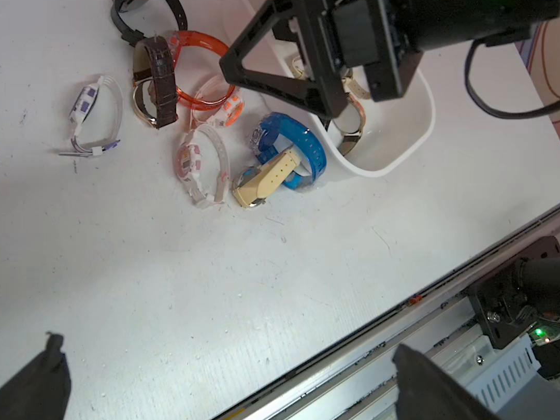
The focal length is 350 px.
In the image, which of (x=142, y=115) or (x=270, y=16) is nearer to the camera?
(x=270, y=16)

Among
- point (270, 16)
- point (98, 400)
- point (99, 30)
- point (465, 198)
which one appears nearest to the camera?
point (270, 16)

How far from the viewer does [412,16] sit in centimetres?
17.3

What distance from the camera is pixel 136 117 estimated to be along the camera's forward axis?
293mm

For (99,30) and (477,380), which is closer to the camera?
(99,30)

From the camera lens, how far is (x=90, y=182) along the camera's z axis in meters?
0.265

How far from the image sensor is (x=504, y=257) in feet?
1.638

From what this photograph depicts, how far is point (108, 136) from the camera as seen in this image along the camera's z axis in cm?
27.7

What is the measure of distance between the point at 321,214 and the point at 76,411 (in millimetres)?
264

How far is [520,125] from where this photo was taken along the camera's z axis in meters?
0.596

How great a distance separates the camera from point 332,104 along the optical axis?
199 mm

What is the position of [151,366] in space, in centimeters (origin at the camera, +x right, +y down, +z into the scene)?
(-10.1, 11.3, 26.8)

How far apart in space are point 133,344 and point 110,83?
20.4 cm

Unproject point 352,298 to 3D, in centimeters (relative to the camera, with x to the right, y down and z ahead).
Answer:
(6.9, 8.1, 37.5)

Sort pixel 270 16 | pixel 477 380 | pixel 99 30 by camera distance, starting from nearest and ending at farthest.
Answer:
pixel 270 16 → pixel 99 30 → pixel 477 380

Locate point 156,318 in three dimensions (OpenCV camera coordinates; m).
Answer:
(-0.100, 0.081, 0.275)

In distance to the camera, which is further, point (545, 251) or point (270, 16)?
point (545, 251)

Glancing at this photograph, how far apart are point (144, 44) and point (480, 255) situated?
1.502ft

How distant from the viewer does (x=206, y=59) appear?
340 millimetres

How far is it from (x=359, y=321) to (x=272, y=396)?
113 mm

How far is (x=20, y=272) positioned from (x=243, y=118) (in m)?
0.231

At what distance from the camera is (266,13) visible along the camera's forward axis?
7.63 inches

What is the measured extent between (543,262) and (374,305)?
0.229 m
